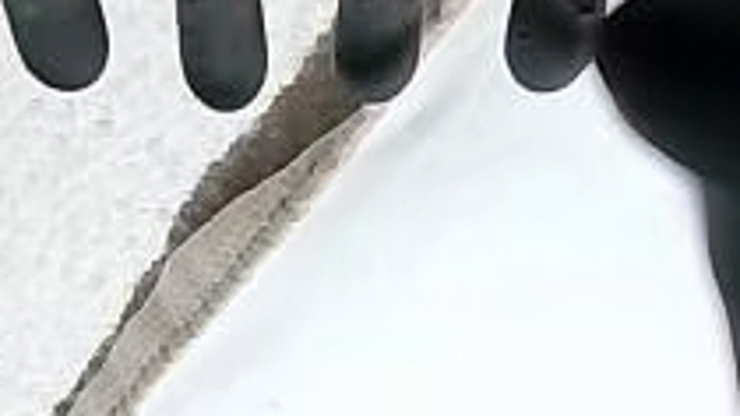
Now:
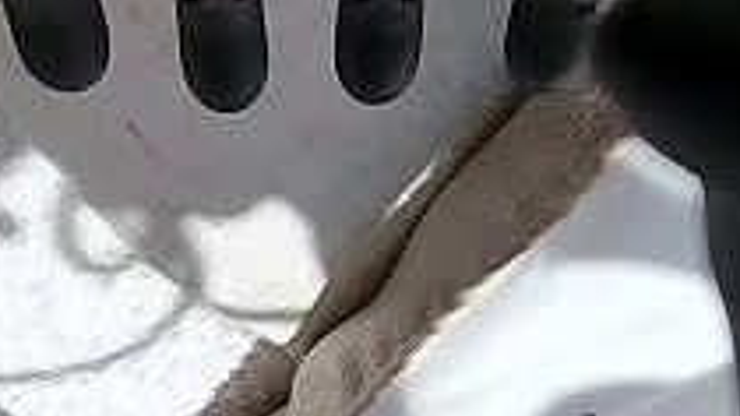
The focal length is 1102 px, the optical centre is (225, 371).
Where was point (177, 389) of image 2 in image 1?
[181, 147]
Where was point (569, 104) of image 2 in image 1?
out of view
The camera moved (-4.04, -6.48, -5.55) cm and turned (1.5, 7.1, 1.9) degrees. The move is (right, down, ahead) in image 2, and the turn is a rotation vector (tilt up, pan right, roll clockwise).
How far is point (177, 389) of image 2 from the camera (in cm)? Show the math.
In image 1: (181, 147)
Lens distortion: small
With the camera's turn undone = (181, 147) rotated by (-1.5, -7.1, -1.9) degrees = (36, 178)
Parallax in y = 178 − 389 = -211 px
Pixels from centre = 178 − 371 = -193 px
Depth = (focal length × move down − pixels from centre × move ahead) ÷ parallax = (1102 × (-6.48) − (-193) × (-5.55)) ÷ (-211) = (-7140.96 − 1071.15) ÷ (-211) = -8212.11 ÷ (-211) = 38.9 cm
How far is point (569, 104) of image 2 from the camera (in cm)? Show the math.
In image 1: out of view, so can't triangulate
Depth by eye ≈ 29.2 cm
